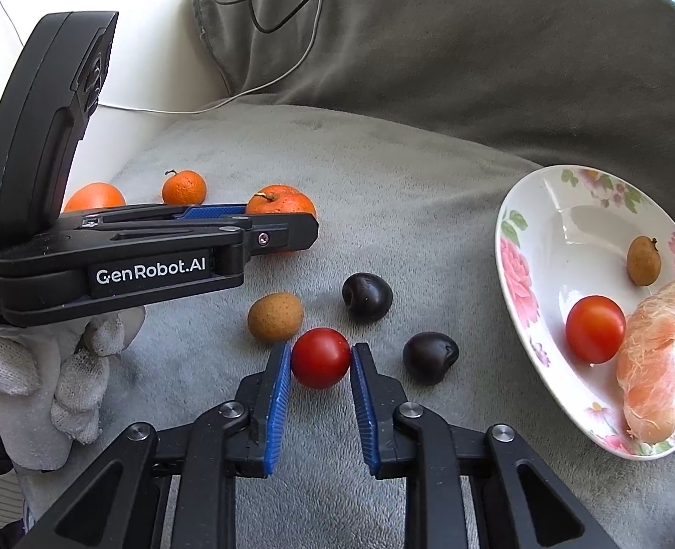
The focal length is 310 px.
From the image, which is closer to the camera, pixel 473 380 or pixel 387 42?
pixel 473 380

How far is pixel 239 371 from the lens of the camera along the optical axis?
142 mm

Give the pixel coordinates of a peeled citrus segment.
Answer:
(653, 358)

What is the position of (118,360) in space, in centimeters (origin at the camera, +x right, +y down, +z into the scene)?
(-13.5, 5.4, 15.0)

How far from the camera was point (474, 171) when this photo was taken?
7.93 inches

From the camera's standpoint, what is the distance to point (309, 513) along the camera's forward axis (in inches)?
3.83

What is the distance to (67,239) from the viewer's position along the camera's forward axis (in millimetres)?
63

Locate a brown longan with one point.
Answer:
(644, 261)

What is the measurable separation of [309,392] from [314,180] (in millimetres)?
150

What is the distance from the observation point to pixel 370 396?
86mm

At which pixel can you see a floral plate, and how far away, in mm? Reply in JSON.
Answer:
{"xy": [535, 237], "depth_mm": 143}

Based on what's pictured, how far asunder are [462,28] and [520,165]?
0.396 feet

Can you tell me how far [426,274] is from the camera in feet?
0.524

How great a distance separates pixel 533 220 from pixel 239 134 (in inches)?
10.88

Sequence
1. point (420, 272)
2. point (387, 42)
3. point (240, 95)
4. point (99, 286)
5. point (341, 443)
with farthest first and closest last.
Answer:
point (240, 95)
point (387, 42)
point (420, 272)
point (341, 443)
point (99, 286)

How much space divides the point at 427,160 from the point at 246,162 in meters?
0.151

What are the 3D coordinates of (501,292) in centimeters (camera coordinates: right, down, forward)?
(8.7, 0.9, 14.7)

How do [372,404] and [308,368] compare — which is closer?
[372,404]

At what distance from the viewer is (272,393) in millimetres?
86

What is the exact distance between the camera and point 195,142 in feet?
0.980

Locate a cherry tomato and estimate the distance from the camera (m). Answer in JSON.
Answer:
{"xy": [320, 358], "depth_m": 0.116}
